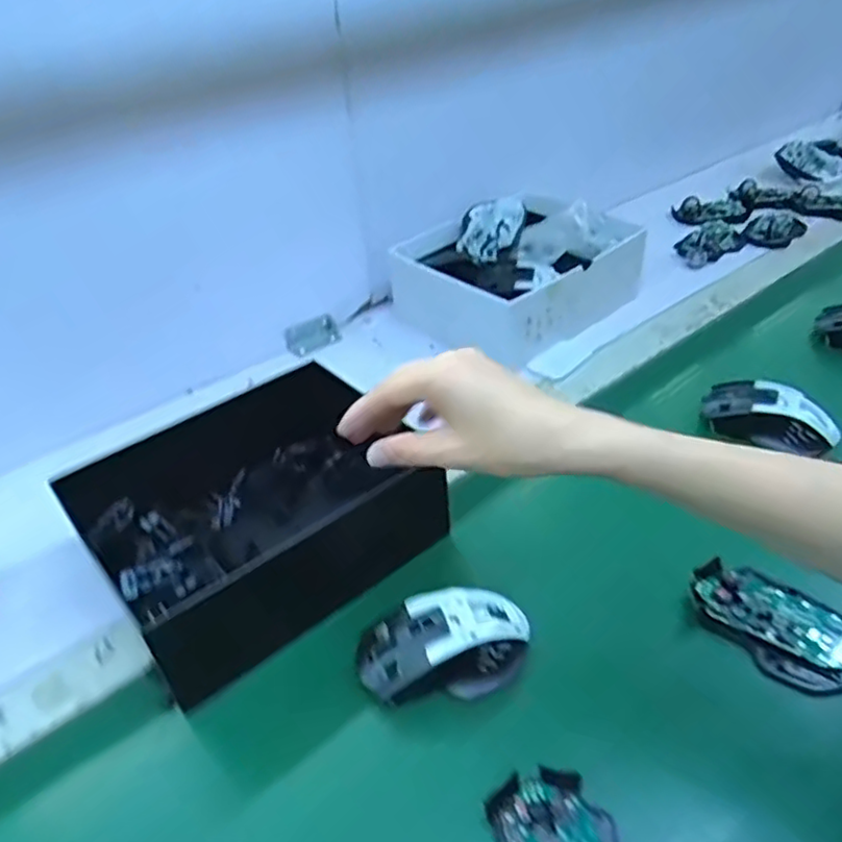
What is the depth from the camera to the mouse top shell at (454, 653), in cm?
45.3
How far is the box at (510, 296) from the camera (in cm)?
79.2
